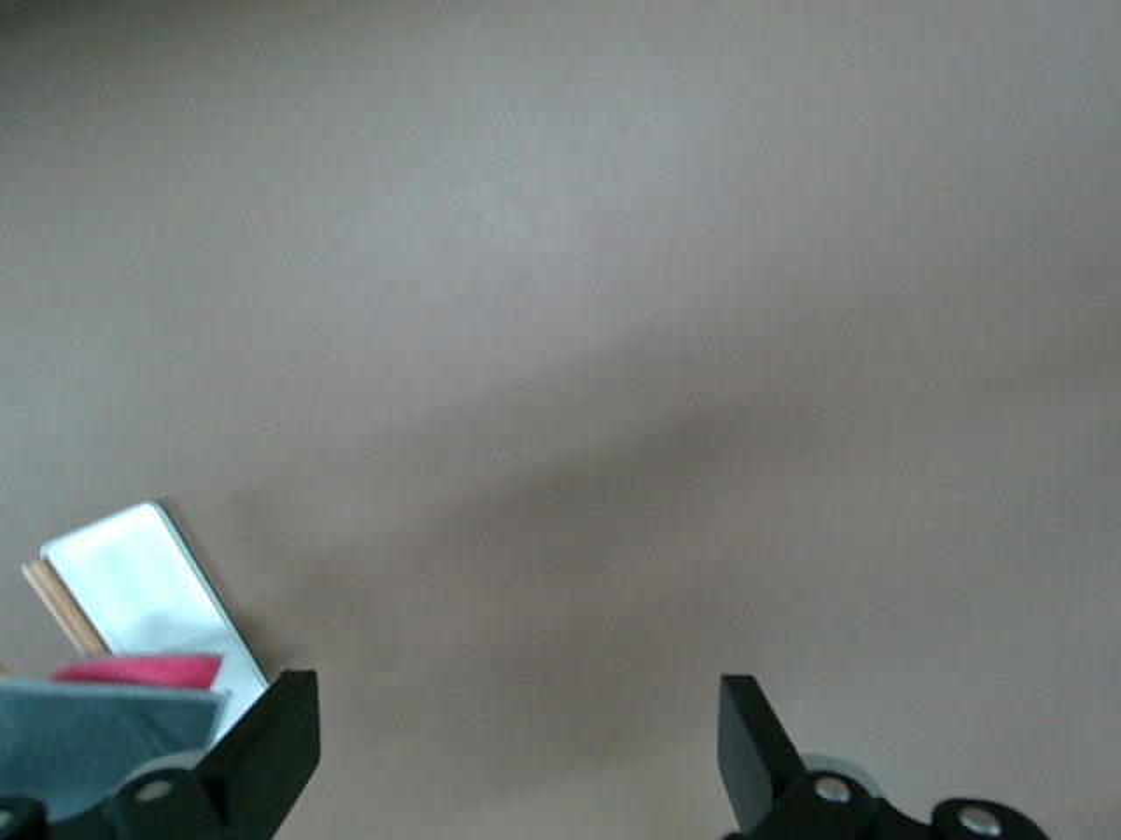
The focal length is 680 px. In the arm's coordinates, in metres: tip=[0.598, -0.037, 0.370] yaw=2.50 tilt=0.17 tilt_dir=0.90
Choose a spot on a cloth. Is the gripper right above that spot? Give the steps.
Cloth: pixel (181, 669)
Spot straight below the gripper: (554, 385)
Error right in the picture ≈ -0.266 m
Error up in the picture ≈ -0.181 m
Picture right, in the arm's axes = (cos(yaw), sin(yaw)) = (cos(2.50), sin(2.50)) = (-0.801, 0.598)
Picture up, in the arm's axes = (-sin(yaw), cos(yaw)) = (-0.598, -0.801)
Move = error right × picture right + error up × picture up = -0.266 × (-0.801, 0.598) + (-0.181) × (-0.598, -0.801) = (0.321, -0.014) m
Goal = tip + move = (0.598, -0.037) + (0.321, -0.014) = (0.919, -0.051) m
Distance to move = √(0.321² + (-0.014)²) = 0.321 m
Lined up (within 0.02 m)? 0.321 ≥ 0.02, so no
